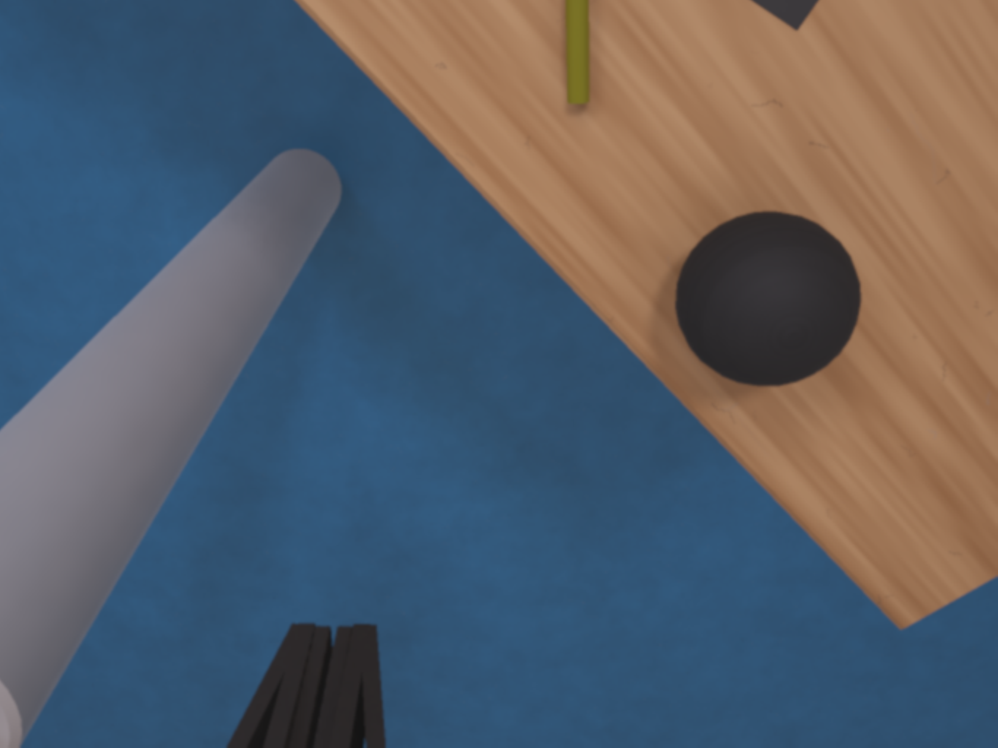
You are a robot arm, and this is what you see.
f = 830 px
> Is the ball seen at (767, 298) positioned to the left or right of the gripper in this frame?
Pretty sure it's right.
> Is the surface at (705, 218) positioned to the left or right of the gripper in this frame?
Pretty sure it's right.
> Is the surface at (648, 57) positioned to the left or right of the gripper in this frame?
Pretty sure it's right.
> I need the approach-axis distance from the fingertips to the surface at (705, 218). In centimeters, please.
Close to 13.8cm.
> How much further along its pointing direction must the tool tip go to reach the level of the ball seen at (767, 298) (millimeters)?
Roughly 94mm.
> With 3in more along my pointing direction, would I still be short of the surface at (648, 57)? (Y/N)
Y.
